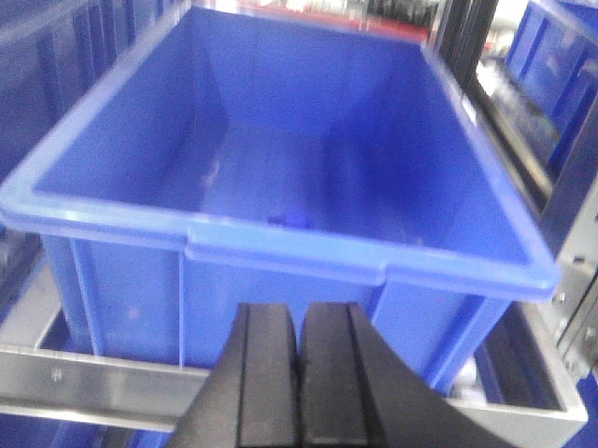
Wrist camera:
Q1. what depth is point (346, 143) at
A1. 72.2 cm

Q2. Is point (11, 73) nearer the camera than point (511, 235) is?
A2. no

Q3. Please tell me the depth of point (214, 265) as seen from the camera.
A3. 30.2 cm

Q4. Depth of point (96, 27) from the viewer?
A4. 65.0 cm

Q5. Tell me the distance from the camera to point (295, 288).
A5. 31.1 cm

Q6. Say the depth of point (118, 413).
A6. 36.6 cm

